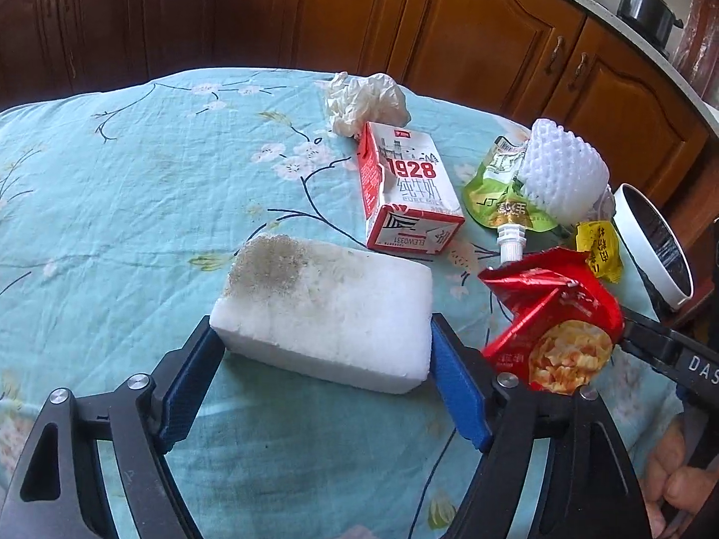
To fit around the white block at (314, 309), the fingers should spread 5.2 cm.
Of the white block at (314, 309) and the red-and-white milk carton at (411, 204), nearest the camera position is the white block.
